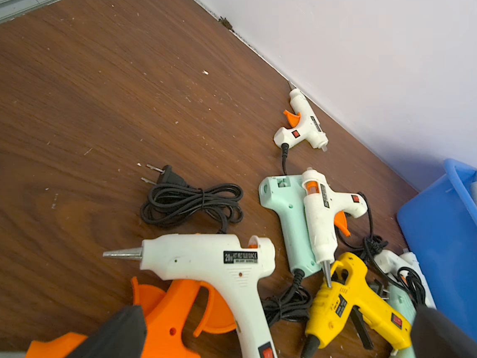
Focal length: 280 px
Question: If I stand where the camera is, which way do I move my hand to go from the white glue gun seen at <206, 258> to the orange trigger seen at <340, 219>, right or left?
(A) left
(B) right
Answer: (B) right

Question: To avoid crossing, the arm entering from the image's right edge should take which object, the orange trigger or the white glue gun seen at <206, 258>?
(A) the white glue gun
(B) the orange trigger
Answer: (B) the orange trigger

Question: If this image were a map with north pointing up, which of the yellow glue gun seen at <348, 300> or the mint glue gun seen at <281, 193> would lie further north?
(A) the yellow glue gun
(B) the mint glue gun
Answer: (B) the mint glue gun

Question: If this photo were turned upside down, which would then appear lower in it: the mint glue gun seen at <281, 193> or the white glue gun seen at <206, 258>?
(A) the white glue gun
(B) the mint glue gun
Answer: (B) the mint glue gun

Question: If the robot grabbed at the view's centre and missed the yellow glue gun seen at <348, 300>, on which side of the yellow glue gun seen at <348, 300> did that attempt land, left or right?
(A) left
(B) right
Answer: (A) left

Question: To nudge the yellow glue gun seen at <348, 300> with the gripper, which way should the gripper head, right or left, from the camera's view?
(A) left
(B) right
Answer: (B) right

